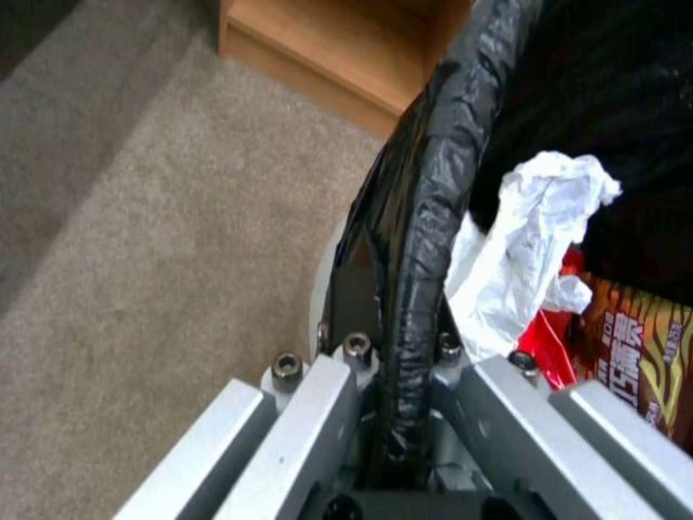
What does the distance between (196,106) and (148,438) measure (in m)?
0.395

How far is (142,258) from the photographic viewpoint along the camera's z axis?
0.454 metres

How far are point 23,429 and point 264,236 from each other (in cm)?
31.0

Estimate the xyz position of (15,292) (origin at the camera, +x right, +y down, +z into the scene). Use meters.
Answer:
(-0.369, 0.028, 0.390)

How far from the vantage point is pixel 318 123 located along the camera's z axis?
2.171 ft

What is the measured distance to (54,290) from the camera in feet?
1.326

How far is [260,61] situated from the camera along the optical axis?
0.650 m

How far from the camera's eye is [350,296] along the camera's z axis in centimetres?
11.4

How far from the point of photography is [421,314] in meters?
0.088

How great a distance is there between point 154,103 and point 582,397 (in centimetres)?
63.2

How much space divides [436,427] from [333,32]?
0.688 metres

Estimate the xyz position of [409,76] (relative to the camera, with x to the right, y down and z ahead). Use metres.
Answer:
(0.129, -0.275, 0.703)

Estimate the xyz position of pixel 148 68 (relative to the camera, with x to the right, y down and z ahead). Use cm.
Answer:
(-32.6, -23.7, 57.8)

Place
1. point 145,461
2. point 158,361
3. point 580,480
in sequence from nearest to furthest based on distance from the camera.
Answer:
1. point 580,480
2. point 145,461
3. point 158,361

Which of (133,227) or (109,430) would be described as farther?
(133,227)

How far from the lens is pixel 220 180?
54.2 centimetres

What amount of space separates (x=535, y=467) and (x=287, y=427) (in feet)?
0.165

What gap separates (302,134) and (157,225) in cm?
27.4

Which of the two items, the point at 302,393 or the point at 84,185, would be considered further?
the point at 84,185

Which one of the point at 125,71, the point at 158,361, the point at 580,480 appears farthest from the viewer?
the point at 125,71

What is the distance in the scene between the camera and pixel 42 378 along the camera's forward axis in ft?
1.208

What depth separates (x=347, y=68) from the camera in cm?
64.9
